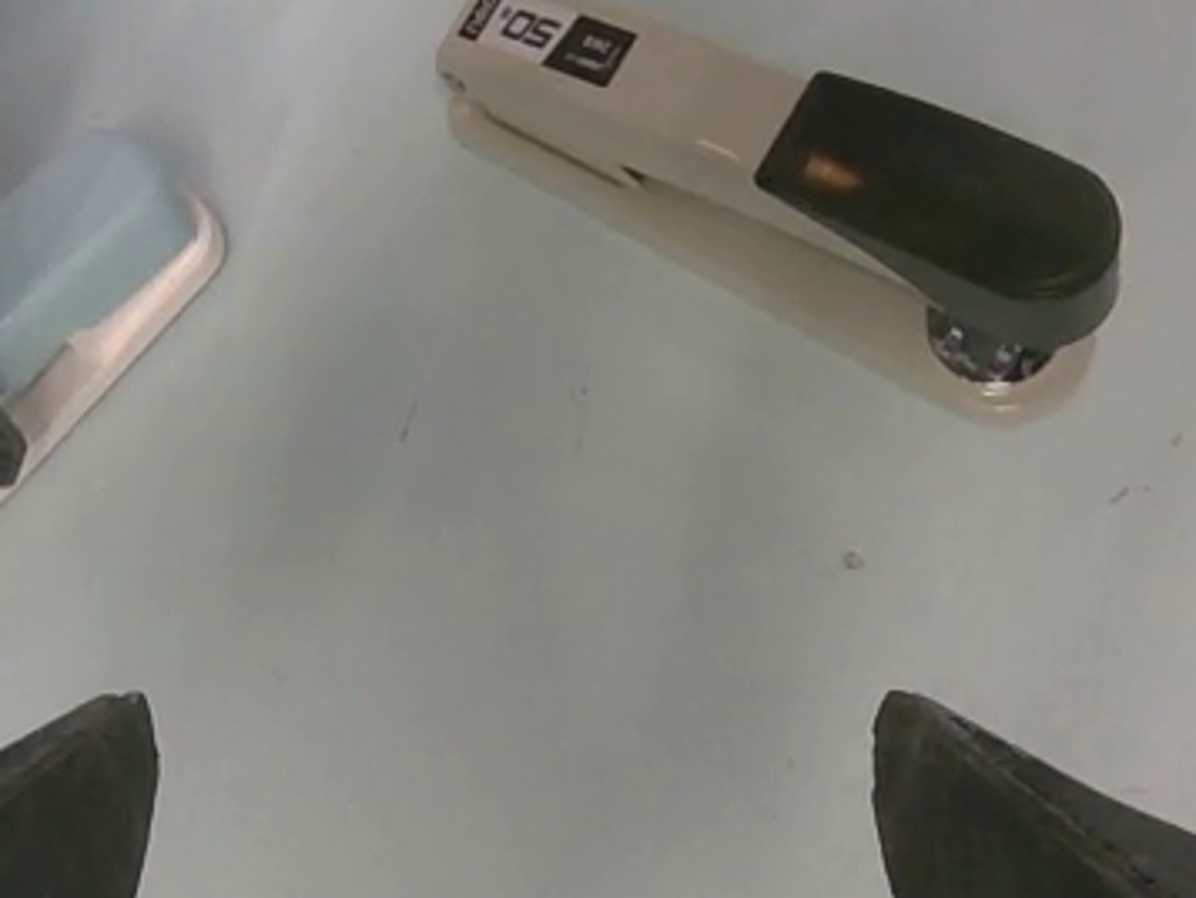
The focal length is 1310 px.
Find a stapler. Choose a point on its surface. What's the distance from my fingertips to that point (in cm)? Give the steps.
Where the fingertips would meet: at (489, 707), depth ≈ 14.9 cm
Stapler: at (939, 249), depth ≈ 22.9 cm
Ahead = object depth - fingertip depth = 22.9 - 14.9 = 8.0 cm
Right of the fingertips ≈ 7.9 cm
Down from the fingertips ≈ -7.1 cm
Distance = sqrt(ahead^2 + right^2 + down^2) = sqrt(8.0^2 + 7.9^2 + (-7.1)^2) = 13.3 cm
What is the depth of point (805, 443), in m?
0.29
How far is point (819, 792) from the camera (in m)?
0.28
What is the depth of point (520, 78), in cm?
26.8
